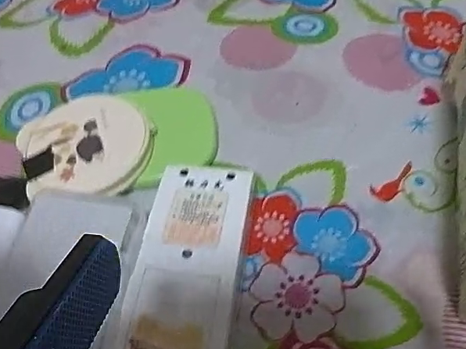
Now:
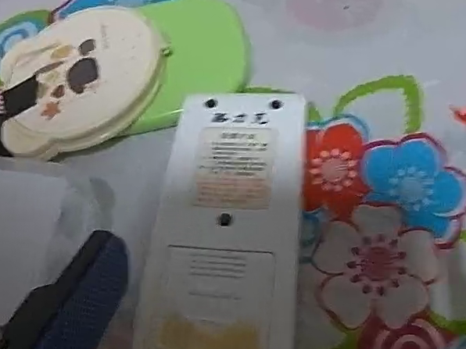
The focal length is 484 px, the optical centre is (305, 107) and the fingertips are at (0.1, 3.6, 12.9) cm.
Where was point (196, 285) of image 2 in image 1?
[163, 296]
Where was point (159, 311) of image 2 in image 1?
[136, 310]
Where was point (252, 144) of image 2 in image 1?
[211, 203]
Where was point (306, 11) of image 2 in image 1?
[266, 105]
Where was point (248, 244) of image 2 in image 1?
[202, 271]
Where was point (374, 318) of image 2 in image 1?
[292, 334]
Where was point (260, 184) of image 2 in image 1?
[214, 231]
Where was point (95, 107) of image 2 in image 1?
[101, 173]
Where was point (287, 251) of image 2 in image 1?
[229, 277]
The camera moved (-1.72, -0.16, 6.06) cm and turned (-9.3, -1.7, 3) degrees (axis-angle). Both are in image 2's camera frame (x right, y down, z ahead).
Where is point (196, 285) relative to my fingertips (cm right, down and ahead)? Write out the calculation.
In image 1: (163, 296)
Lens distortion: too large to triangulate
Estimated depth: about 12.4 cm
Right of the camera: about -3.0 cm
Down from the camera: about 4.9 cm
From the fingertips = (right, down, depth) - fingertips = (-3.0, 4.9, 12.4) - (0.1, 3.6, 12.9) = (-3.1, 1.3, -0.5) cm
If I closed now, would that point be between the fingertips? maybe
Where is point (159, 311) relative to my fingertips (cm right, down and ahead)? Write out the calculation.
In image 1: (136, 310)
Lens distortion: too large to triangulate
Estimated depth: about 11.9 cm
Right of the camera: about -4.0 cm
Down from the camera: about 5.6 cm
From the fingertips = (right, down, depth) - fingertips = (-4.0, 5.6, 11.9) - (0.1, 3.6, 12.9) = (-4.1, 2.0, -1.0) cm
If I closed now, would that point be between the fingertips? maybe
